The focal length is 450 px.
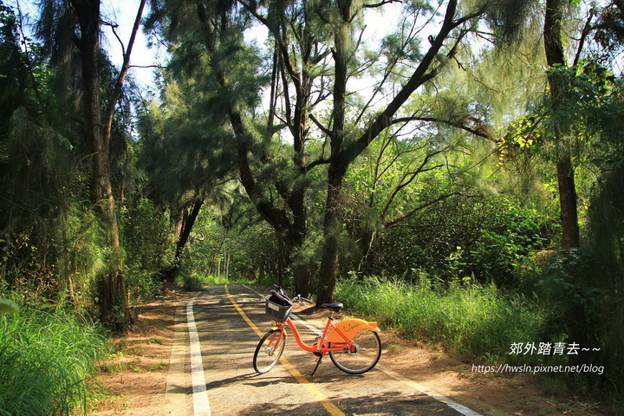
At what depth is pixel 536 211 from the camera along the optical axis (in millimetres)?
11789

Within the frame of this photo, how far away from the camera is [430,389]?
538 centimetres

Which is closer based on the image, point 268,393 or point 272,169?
point 268,393

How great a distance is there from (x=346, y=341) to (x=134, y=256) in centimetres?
669

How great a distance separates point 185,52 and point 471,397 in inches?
438

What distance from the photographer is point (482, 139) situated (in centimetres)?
1105

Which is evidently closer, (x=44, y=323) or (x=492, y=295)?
(x=44, y=323)

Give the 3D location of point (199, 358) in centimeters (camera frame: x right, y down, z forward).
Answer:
(-180, 241, 718)

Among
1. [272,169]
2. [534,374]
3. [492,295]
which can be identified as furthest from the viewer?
[272,169]

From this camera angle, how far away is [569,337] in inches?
204

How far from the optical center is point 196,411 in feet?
15.3

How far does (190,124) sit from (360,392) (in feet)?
32.4

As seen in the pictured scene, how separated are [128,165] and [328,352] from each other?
695 cm

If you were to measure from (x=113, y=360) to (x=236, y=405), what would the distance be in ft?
9.91

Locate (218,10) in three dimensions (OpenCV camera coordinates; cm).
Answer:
(-251, -531, 1205)

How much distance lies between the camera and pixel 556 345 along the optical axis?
17.4 feet

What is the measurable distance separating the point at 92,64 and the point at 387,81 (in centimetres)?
802

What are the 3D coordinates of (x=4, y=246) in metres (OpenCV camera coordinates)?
(-4.67, 0.59, 6.80)

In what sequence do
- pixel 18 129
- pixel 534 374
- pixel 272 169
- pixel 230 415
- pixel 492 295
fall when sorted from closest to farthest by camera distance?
1. pixel 230 415
2. pixel 534 374
3. pixel 18 129
4. pixel 492 295
5. pixel 272 169

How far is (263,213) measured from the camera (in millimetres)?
14703

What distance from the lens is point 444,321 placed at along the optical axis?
7.55 m

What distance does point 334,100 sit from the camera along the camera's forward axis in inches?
497
